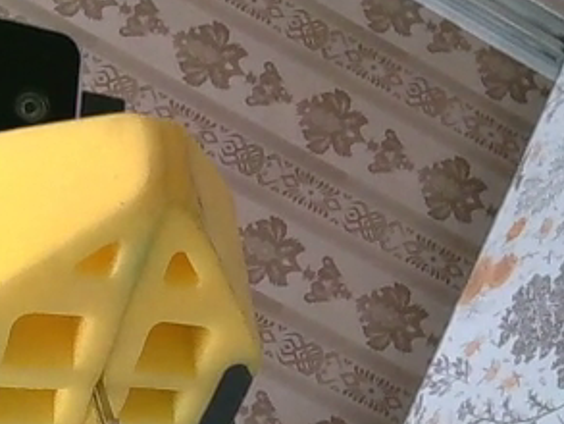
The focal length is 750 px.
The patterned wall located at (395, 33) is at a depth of 77.7 cm.
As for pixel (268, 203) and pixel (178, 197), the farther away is pixel (268, 203).
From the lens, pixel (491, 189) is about 77.5 cm away.
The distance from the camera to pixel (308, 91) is 74.8 cm.
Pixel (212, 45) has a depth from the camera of 73.4 cm.
